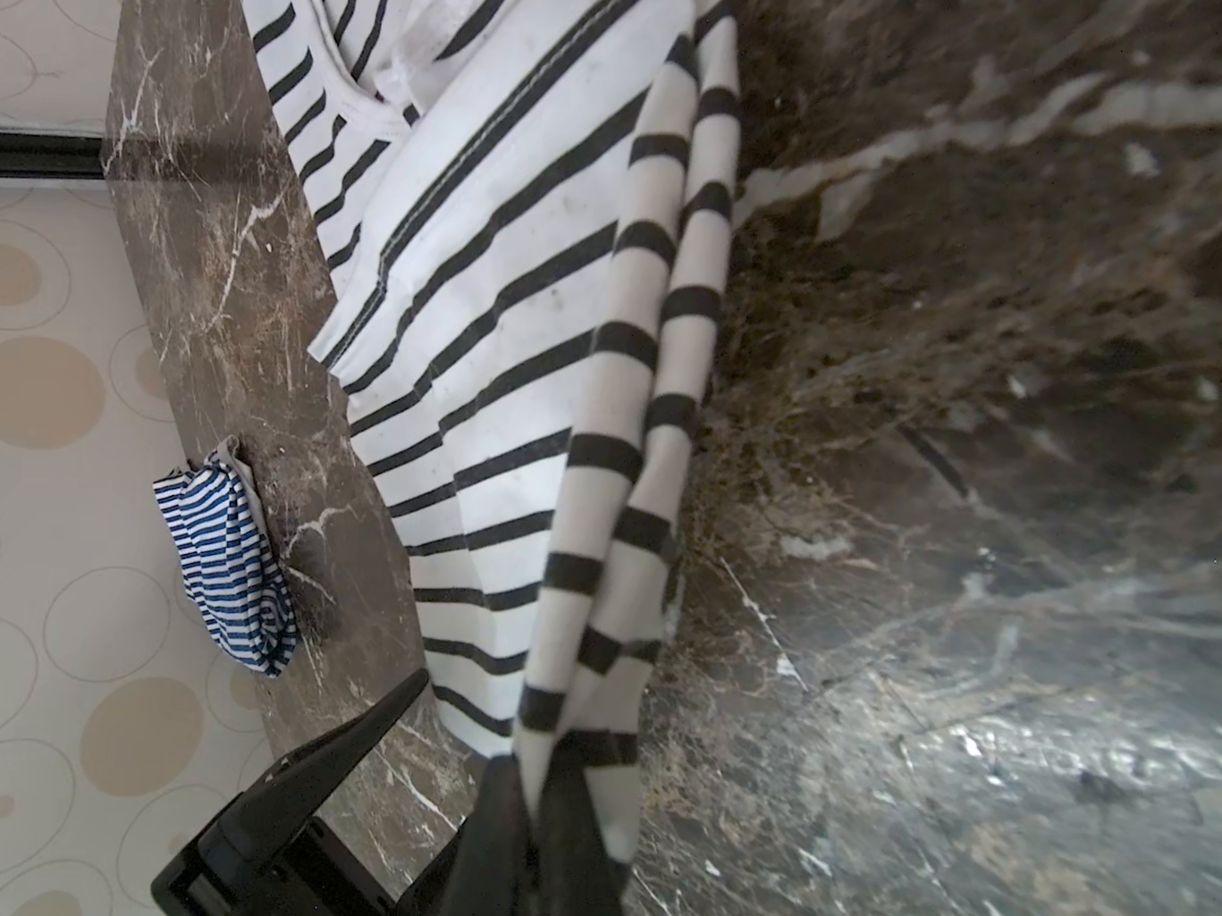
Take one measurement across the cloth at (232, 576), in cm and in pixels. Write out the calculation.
Actual size ≈ 14.7 cm
Opposite edges: (197, 466), (263, 673)
Apparent size = sqrt((263 - 197)^2 + (673 - 466)^2) = 217 px
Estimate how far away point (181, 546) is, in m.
0.584
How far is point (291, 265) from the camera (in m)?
0.312
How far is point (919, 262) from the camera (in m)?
0.110
